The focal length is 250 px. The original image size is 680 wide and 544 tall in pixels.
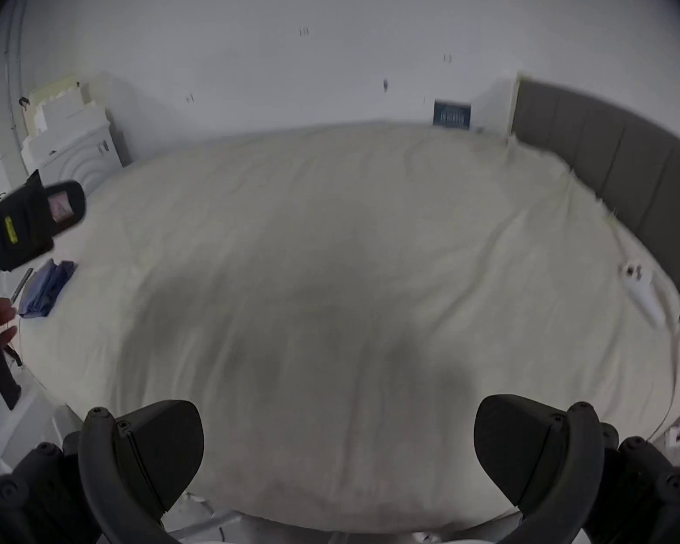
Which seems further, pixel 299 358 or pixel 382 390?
pixel 299 358

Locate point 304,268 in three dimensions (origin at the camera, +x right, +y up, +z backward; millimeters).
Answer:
(-39, 4, -271)

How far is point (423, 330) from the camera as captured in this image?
21.0 cm

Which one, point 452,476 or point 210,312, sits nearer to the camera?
point 452,476

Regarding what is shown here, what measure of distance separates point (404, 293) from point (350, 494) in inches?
7.19

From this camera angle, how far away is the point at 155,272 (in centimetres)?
29.1

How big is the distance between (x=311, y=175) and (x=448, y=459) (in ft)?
1.434

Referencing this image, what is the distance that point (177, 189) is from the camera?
0.462 m

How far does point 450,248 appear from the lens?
27.2cm

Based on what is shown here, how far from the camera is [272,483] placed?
0.440 feet

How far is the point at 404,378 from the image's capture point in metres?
0.183

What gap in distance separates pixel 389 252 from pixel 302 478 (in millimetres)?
236

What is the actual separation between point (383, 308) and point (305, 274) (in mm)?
92

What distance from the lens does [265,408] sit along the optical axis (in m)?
0.175

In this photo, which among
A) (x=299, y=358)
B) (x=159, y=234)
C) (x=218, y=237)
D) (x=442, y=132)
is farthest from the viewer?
(x=442, y=132)

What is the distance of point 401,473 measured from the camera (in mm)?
134

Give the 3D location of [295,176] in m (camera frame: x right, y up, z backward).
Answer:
(-0.079, 0.169, -0.417)

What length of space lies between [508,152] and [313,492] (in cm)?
67.9

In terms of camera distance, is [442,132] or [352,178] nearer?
[352,178]

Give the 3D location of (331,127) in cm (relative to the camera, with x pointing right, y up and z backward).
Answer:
(-2.5, 40.7, -62.5)

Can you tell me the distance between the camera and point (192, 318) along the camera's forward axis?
23.7 cm

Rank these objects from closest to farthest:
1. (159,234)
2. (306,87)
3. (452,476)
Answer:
(452,476), (159,234), (306,87)

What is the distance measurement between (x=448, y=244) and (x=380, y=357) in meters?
0.163
